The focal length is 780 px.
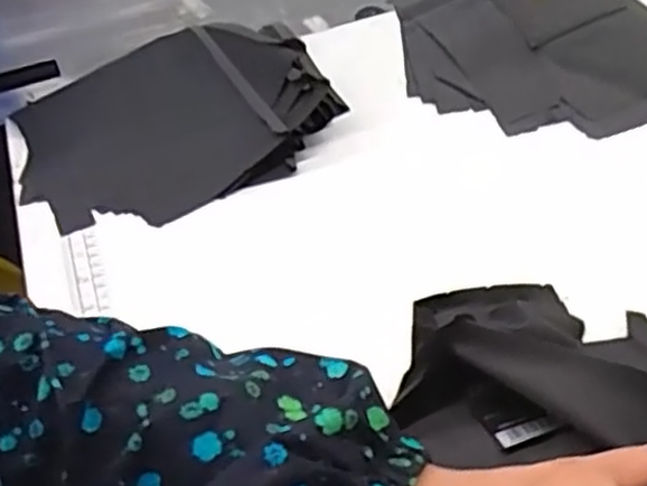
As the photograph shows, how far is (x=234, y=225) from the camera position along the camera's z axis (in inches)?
20.99

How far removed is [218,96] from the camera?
0.583m

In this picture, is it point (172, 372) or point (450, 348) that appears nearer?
point (172, 372)

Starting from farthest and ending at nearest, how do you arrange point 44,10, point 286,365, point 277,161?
point 44,10, point 277,161, point 286,365

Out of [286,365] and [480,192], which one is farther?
[480,192]

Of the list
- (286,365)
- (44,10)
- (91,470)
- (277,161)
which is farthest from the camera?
(44,10)

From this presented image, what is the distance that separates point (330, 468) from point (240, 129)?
317 millimetres

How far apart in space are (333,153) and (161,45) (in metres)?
0.197

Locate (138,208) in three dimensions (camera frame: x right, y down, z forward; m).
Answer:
(-0.122, -0.022, 0.522)

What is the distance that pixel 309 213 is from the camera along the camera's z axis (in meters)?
0.544

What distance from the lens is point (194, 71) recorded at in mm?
609

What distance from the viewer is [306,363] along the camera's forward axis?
350 mm

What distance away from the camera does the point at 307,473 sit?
28.5 centimetres

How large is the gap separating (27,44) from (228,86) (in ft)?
1.065

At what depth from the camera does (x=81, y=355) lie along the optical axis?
330 mm

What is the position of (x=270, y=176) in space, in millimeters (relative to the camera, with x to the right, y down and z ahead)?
(-35, -45, 529)

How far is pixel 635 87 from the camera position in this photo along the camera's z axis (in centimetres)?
54.9

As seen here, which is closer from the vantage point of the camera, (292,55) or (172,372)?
(172,372)

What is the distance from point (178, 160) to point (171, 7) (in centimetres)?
34.3

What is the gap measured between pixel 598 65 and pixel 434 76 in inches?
4.76

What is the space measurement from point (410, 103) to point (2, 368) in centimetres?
36.4

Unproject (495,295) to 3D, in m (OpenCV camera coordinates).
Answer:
(0.091, 0.028, 0.406)

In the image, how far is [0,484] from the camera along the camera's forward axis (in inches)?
12.76
